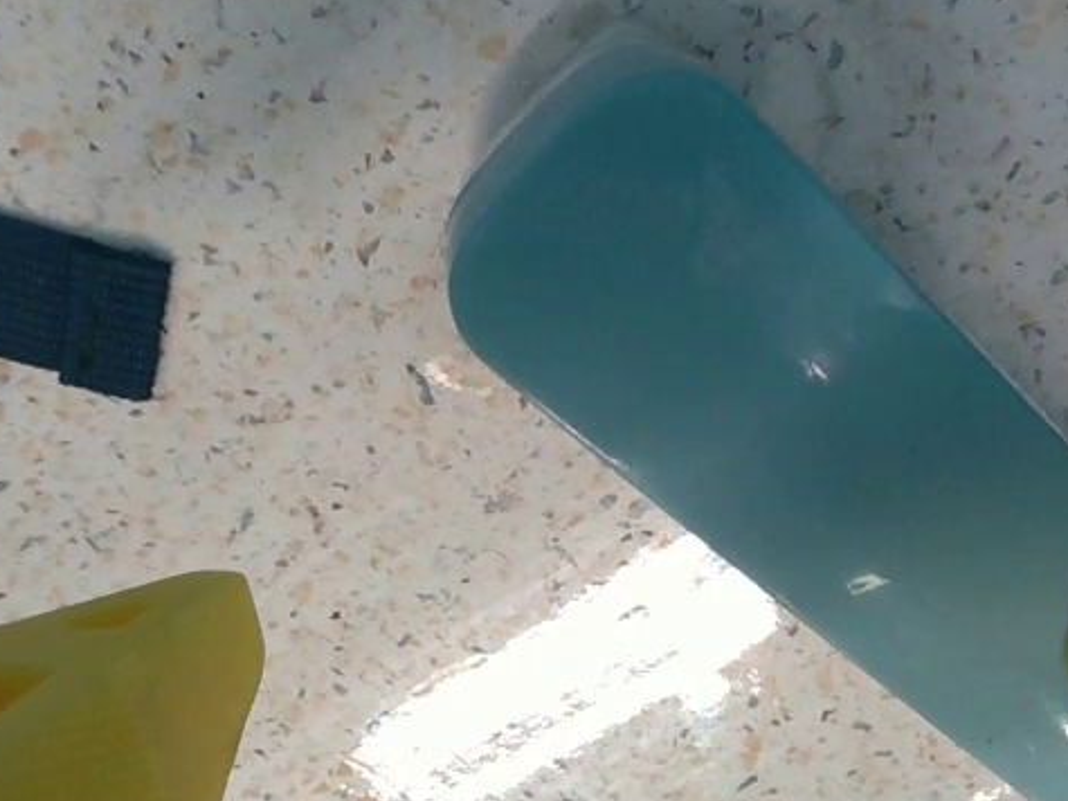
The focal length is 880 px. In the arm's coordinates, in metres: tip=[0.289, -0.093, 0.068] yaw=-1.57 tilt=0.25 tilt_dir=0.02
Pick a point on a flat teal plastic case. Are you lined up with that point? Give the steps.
Flat teal plastic case: pixel (763, 392)
Where the gripper would land: (666, 422)
Error right in the image ≈ 0.011 m
Error up in the image ≈ 0.022 m
Image right, in the arm's axes = (cos(yaw), sin(yaw)) = (cos(-1.57), sin(-1.57)) = (0.001, -1.000)
Image up, in the arm's axes = (-sin(yaw), cos(yaw)) = (1.000, 0.001)
Move = error right * image right + error up * image up = 0.011 * (0.001, -1.000) + 0.022 * (1.000, 0.001) = (0.022, -0.011) m
New position = tip + move = (0.289, -0.093) + (0.022, -0.011) = (0.311, -0.104) m
Length of the move = sqrt(0.022^2 + (-0.011)^2) = 0.025 m
Lined up (within 0.02 m)? 0.025 >= 0.02, so no
